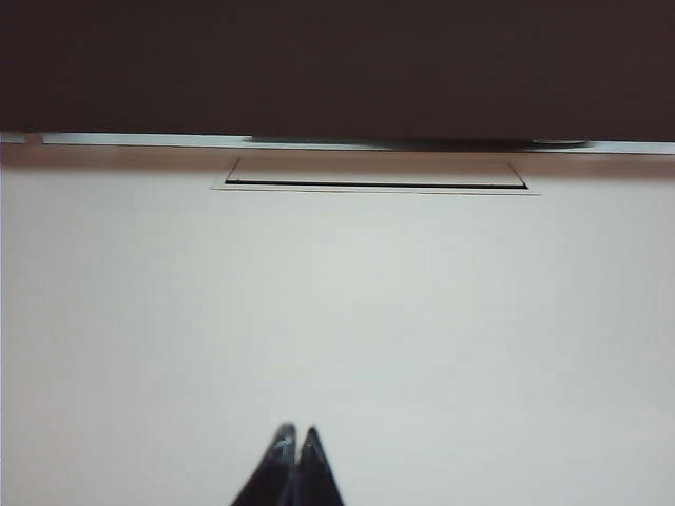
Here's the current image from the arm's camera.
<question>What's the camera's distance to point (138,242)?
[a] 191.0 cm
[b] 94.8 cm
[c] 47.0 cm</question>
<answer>c</answer>
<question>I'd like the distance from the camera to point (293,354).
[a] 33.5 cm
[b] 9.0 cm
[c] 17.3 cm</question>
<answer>a</answer>
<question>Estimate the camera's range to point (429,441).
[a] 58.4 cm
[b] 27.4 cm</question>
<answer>b</answer>
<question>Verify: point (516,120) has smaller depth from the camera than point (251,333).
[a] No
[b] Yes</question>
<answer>a</answer>
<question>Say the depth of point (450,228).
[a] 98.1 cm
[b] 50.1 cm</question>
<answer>b</answer>
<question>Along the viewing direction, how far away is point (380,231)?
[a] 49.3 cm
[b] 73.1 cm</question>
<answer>a</answer>
